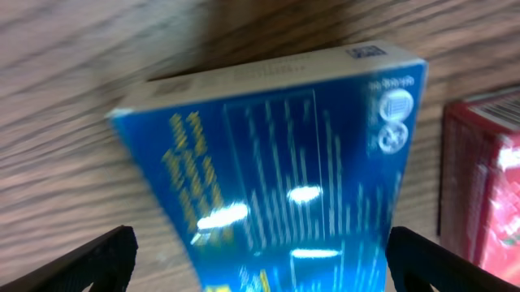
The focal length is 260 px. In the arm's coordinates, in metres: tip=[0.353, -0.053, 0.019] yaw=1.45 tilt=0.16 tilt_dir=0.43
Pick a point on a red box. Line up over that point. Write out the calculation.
Red box: pixel (481, 144)
Where the gripper would land: (257, 241)
Error right in the image: about 0.077 m
Error up in the image: about 0.032 m
Image right, in the arm's axes = (cos(yaw), sin(yaw)) = (cos(1.45), sin(1.45)) = (0.121, 0.993)
Image up, in the arm's axes = (-sin(yaw), cos(yaw)) = (-0.993, 0.121)
Move = error right * image right + error up * image up = 0.077 * (0.121, 0.993) + 0.032 * (-0.993, 0.121) = (-0.022, 0.080) m
Goal = tip + move = (0.353, -0.053) + (-0.022, 0.080) = (0.331, 0.027) m
Distance to move = sqrt((-0.022)^2 + 0.080^2) = 0.083 m
Lined up before the move (within 0.02 m)? 0.083 >= 0.02, so no
